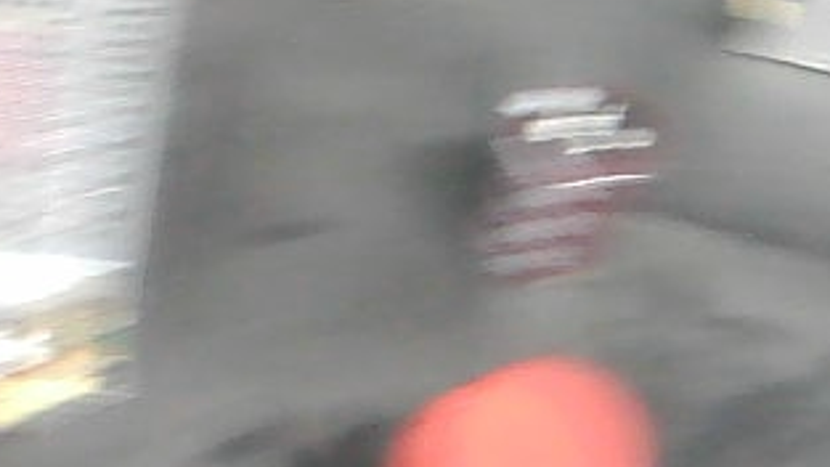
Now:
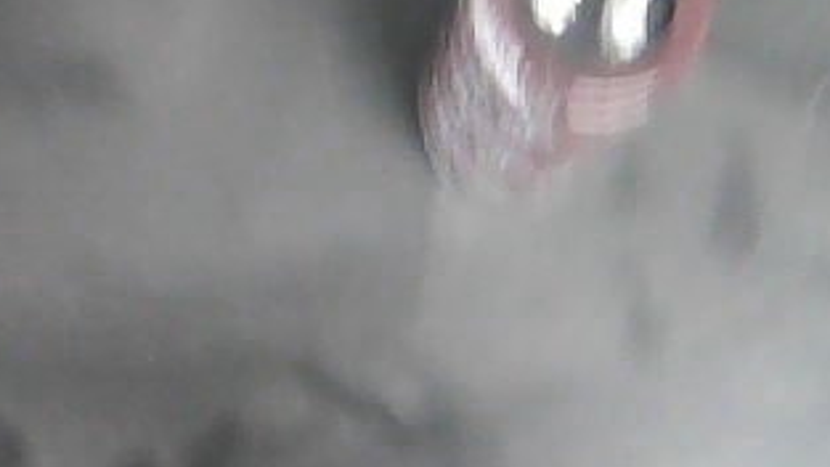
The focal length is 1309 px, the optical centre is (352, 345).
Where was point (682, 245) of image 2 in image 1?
[669, 319]
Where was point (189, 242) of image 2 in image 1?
[365, 333]
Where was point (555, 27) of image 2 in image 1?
[580, 157]
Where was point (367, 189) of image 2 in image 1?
[470, 298]
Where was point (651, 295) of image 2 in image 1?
[654, 348]
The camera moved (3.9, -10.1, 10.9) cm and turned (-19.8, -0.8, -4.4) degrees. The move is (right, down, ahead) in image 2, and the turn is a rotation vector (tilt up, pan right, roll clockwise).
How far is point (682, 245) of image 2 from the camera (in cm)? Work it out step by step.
Match in image 1: (669, 319)
Lens distortion: small
Corrected for the turn = (669, 319) rotated by (19.8, 0.8, 4.4) degrees = (730, -128)
Disparity in y = -128 - 245 = -373 px
Pixels from centre = -128 - 345 = -473 px
Depth = (focal length × move down - pixels from centre × move ahead) / disparity = (1309 × (-10.1) - (-473) × 10.9) / (-373) = (-13220.9 - (-5155.7)) / (-373) = -8065.2 / (-373) = 21.6 cm
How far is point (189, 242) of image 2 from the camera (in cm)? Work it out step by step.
Match in image 1: (365, 333)
Lens distortion: small
Corrected for the turn = (365, 333) rotated by (19.8, 0.8, 4.4) degrees = (404, -138)
Disparity in y = -138 - 242 = -380 px
Pixels from centre = -138 - 345 = -483 px
Depth = (focal length × move down - pixels from centre × move ahead) / disparity = (1309 × (-10.1) - (-483) × 10.9) / (-380) = (-13220.9 - (-5264.7)) / (-380) = -7956.2 / (-380) = 20.9 cm
